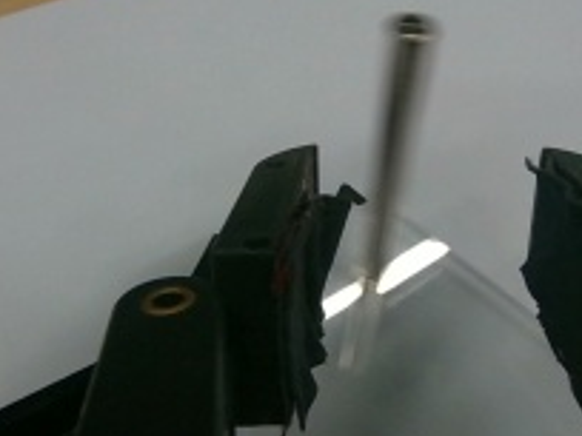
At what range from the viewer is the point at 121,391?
0.201 ft

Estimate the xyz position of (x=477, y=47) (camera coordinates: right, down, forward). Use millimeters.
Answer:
(57, -52, 180)

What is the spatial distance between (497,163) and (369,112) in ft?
0.122

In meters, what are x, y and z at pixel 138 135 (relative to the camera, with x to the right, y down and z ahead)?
(-0.038, -0.021, 0.164)

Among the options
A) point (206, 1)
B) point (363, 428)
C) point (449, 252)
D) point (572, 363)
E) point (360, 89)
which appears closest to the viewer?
point (572, 363)

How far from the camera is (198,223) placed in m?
0.148

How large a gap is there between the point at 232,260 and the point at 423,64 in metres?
0.112

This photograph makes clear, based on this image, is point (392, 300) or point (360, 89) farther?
point (360, 89)

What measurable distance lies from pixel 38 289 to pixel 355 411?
72 mm

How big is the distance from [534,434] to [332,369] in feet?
0.137

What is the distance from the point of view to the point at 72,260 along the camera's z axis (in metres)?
0.144

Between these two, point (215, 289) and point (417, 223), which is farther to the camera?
point (417, 223)

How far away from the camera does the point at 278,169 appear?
0.317 ft

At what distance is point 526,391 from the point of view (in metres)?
0.123

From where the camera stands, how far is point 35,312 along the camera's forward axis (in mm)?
138

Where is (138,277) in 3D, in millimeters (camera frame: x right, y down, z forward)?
(-33, 13, 141)

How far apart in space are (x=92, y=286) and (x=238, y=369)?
0.071m

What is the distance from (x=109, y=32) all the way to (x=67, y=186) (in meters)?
0.056

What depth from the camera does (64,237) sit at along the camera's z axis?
0.148 m

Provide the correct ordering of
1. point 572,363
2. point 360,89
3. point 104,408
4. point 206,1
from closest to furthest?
point 104,408
point 572,363
point 360,89
point 206,1

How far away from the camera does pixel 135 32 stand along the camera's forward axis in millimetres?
186

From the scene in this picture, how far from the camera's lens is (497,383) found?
12.4 centimetres

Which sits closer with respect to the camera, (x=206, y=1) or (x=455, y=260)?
(x=455, y=260)
